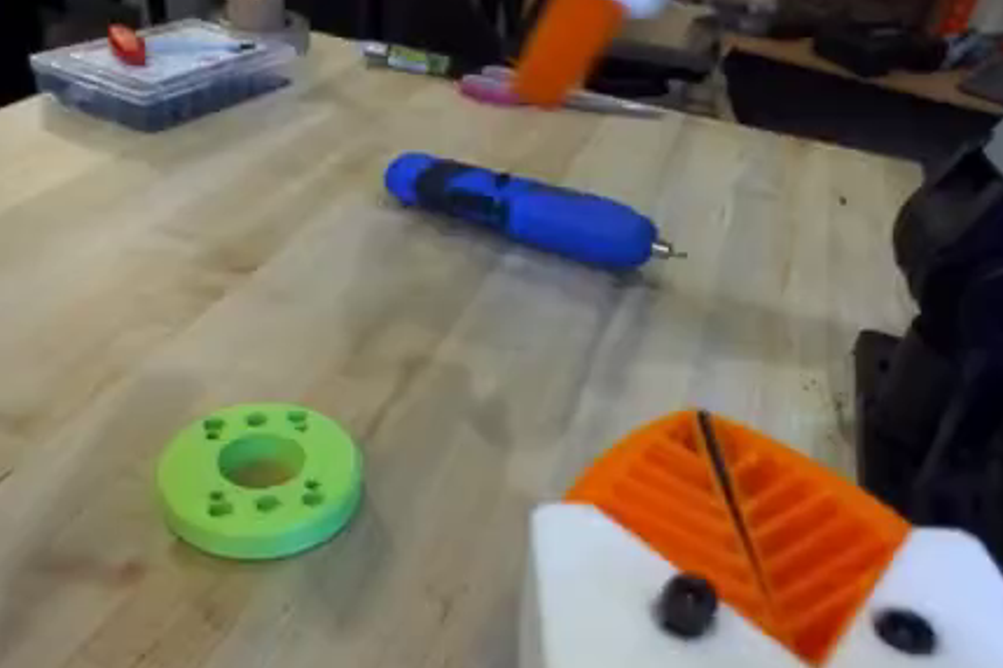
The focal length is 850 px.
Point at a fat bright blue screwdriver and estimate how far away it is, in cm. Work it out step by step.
Position in the image: (564, 223)
Opposite edges: (391, 166), (671, 255)
Span in the image = sqrt((671 - 391)^2 + (255 - 166)^2) = 294 px
Real span: about 21.7 cm
Depth = focal length * real span / span in the image = 850 * 21.7 / 294 = 62.7 cm
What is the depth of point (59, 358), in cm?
45.7
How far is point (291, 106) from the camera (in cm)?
79.5
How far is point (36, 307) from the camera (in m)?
0.493
